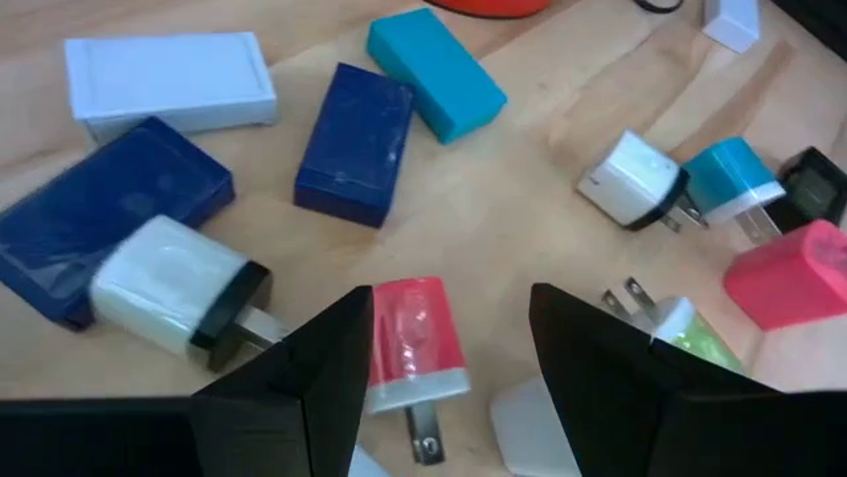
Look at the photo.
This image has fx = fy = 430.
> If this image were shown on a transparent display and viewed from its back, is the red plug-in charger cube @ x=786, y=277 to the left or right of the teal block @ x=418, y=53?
left
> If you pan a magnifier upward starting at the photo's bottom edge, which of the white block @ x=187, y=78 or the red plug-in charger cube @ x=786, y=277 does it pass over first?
the red plug-in charger cube
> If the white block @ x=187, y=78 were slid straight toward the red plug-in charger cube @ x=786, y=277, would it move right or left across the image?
right
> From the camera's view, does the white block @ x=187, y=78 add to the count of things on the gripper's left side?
yes
